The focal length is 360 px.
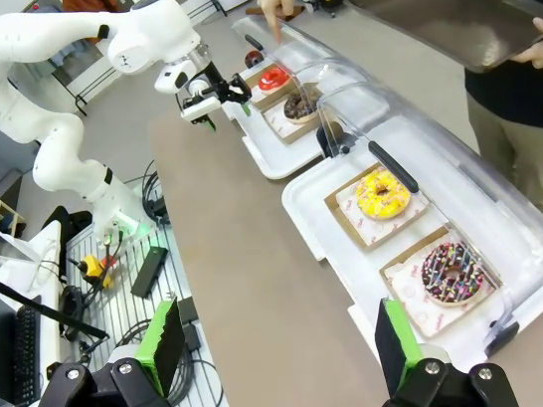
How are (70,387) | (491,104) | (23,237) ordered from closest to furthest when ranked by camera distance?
(70,387) < (491,104) < (23,237)

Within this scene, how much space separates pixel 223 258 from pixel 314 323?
0.234 m

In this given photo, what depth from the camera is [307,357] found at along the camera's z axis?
0.516 metres

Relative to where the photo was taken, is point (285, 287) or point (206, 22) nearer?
point (285, 287)

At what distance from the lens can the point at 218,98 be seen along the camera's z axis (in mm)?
673

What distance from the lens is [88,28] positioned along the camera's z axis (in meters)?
0.601

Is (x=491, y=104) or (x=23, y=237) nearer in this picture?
(x=491, y=104)

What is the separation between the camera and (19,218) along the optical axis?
9.704 feet

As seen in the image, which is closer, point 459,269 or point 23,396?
point 459,269

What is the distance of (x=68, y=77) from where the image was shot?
12.011ft

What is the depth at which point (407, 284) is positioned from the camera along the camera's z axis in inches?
19.73

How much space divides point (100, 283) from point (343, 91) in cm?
82.6

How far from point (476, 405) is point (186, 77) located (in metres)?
0.681

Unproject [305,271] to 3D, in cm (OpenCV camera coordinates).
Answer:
(5.8, 11.4, 60.3)

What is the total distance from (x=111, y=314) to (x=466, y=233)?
2.990 ft

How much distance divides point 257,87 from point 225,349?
2.259 feet

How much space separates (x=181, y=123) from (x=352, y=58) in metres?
1.711

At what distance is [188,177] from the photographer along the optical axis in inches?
34.43

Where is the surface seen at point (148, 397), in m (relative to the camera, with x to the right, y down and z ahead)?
(-0.032, 0.051, 0.082)

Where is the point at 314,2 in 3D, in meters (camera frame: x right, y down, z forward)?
(0.408, -1.857, 2.973)

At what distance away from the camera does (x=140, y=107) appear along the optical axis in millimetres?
3154

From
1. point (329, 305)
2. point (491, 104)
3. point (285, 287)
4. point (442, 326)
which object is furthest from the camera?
point (491, 104)

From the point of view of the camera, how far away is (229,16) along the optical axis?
367.5cm
